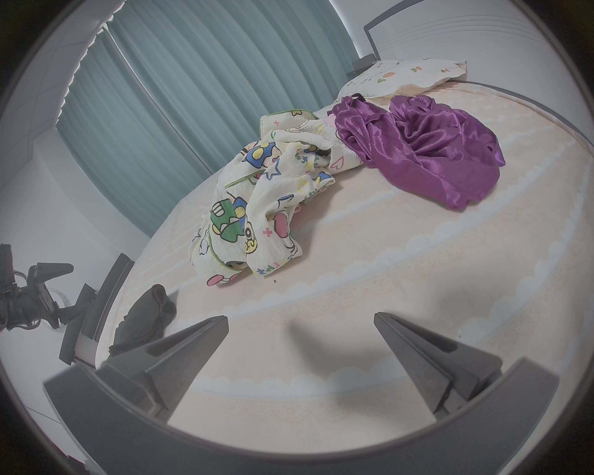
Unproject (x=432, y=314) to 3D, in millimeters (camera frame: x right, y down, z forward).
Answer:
(88, 49, 79)

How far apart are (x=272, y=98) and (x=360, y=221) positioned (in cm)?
145.5

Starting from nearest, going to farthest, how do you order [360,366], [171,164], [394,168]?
[360,366] → [394,168] → [171,164]

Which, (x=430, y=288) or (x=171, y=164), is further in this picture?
(x=171, y=164)

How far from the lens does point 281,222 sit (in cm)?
14.7

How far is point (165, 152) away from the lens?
1.21 m

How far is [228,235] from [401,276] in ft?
0.53

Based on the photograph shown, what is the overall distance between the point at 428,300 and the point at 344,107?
0.28 meters

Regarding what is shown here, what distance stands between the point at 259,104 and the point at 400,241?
59.30 inches

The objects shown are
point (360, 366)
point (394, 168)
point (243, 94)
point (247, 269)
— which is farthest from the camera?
point (243, 94)

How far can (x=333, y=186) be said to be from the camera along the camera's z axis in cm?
21.8

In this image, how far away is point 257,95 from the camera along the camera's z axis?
101.8 centimetres

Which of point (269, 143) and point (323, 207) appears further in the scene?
point (323, 207)

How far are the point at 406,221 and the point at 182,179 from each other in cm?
196.1

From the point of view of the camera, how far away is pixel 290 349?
0.11m

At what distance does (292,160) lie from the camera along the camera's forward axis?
162 mm

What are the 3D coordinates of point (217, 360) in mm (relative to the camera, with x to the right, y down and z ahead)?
(-79, 123, 127)

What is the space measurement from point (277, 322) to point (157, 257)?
613 mm

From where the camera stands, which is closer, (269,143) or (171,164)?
(269,143)

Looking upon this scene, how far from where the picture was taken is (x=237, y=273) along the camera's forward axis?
176mm

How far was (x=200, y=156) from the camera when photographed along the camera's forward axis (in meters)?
1.31

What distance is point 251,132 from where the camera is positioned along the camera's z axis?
122.8 centimetres

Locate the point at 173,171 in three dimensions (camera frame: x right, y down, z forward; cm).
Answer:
(-130.1, -70.4, 136.1)
